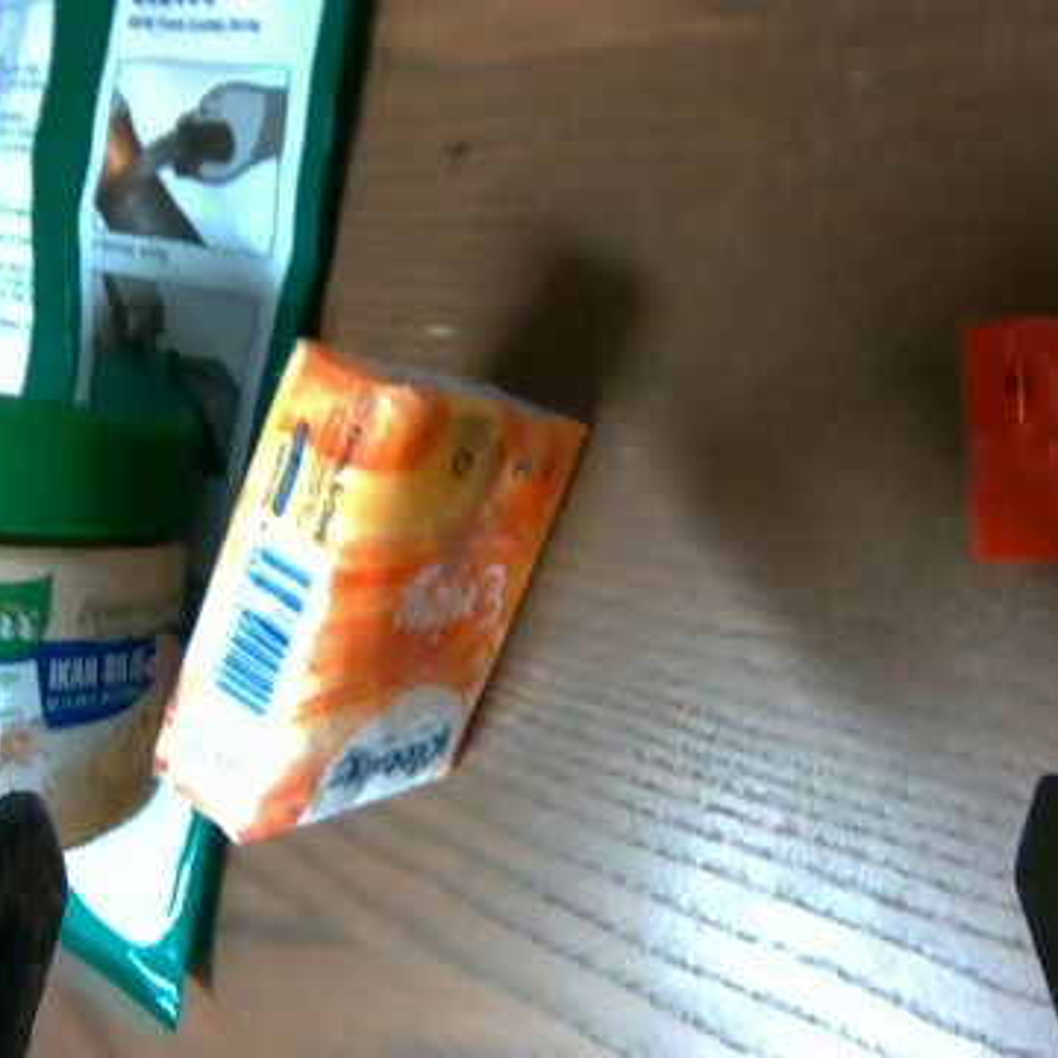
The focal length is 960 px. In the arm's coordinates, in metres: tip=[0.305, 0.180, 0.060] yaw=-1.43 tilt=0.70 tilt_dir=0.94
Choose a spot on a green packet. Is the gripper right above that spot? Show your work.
Green packet: pixel (151, 130)
Going straight down, the gripper lands at: (749, 752)
Offset right in the picture ≈ -0.130 m
Offset up in the picture ≈ 0.126 m
Picture right, in the arm's axes = (cos(yaw), sin(yaw)) = (cos(-1.43), sin(-1.43)) = (0.140, -0.990)
Picture up, in the arm's axes = (-sin(yaw), cos(yaw)) = (0.990, 0.140)
Move = offset right × picture right + offset up × picture up = -0.130 × (0.140, -0.990) + 0.126 × (0.990, 0.140) = (0.107, 0.146) m
New position = tip + move = (0.305, 0.180) + (0.107, 0.146) = (0.412, 0.326) m
Length of the move = √(0.107² + 0.146²) = 0.181 m
Lined up (within 0.02 m)? 0.181 ≥ 0.02, so no
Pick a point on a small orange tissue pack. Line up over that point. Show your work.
Small orange tissue pack: pixel (409, 468)
Going straight down, the gripper lands at: (749, 752)
Offset right in the picture ≈ -0.033 m
Offset up in the picture ≈ 0.044 m
Picture right, in the arm's axes = (cos(yaw), sin(yaw)) = (cos(-1.43), sin(-1.43)) = (0.140, -0.990)
Picture up, in the arm's axes = (-sin(yaw), cos(yaw)) = (0.990, 0.140)
Move = offset right × picture right + offset up × picture up = -0.033 × (0.140, -0.990) + 0.044 × (0.990, 0.140) = (0.039, 0.039) m
New position = tip + move = (0.305, 0.180) + (0.039, 0.039) = (0.344, 0.219) m
Length of the move = √(0.039² + 0.039²) = 0.055 m
Already lined up (within 0.02 m)? 0.055 ≥ 0.02, so no
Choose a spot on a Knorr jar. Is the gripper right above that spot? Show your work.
Knorr jar: pixel (7, 504)
Going straight down, the gripper lands at: (749, 752)
Offset right in the picture ≈ -0.110 m
Offset up in the picture ≈ 0.041 m
Picture right, in the arm's axes = (cos(yaw), sin(yaw)) = (cos(-1.43), sin(-1.43)) = (0.140, -0.990)
Picture up, in the arm's axes = (-sin(yaw), cos(yaw)) = (0.990, 0.140)
Move = offset right × picture right + offset up × picture up = -0.110 × (0.140, -0.990) + 0.041 × (0.990, 0.140) = (0.025, 0.115) m
New position = tip + move = (0.305, 0.180) + (0.025, 0.115) = (0.330, 0.295) m
Length of the move = √(0.025² + 0.115²) = 0.118 m
Lined up (within 0.02 m)? 0.118 ≥ 0.02, so no
